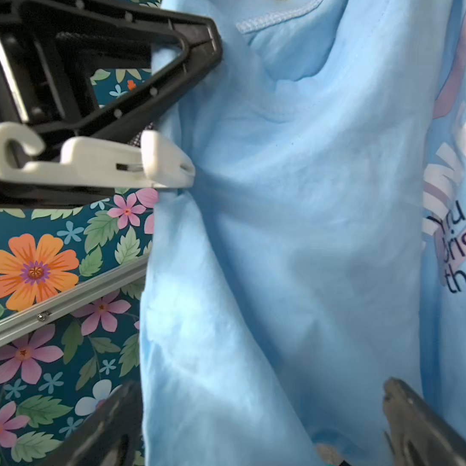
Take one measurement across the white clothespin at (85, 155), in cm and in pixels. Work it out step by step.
True size ≈ 1.5 cm
Endpoints: (84, 185), (87, 137)
Size in the image = √((87 - 84)² + (185 - 137)²) = 48 px
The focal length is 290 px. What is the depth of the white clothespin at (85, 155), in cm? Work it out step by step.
Depth = focal length · true size / size in the image = 290 · 1.5 / 48 = 9.1 cm
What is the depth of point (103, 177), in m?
0.102
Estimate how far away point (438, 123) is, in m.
0.160
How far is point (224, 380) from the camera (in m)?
0.099
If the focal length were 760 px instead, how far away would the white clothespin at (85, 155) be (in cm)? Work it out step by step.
Depth = focal length · true size / size in the image = 760 · 1.5 / 48 = 23.8 cm
